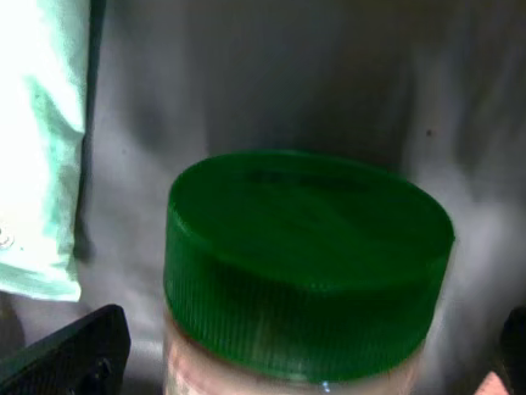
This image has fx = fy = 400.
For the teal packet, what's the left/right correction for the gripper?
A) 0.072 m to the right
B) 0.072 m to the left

B)

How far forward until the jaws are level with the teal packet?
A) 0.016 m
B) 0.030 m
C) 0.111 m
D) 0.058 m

B)

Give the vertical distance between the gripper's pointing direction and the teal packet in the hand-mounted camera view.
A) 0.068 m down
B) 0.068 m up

B)

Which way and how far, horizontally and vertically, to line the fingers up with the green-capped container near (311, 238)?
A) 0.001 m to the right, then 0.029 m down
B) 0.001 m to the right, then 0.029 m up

B)

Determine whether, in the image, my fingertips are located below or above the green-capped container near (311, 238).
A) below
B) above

A)

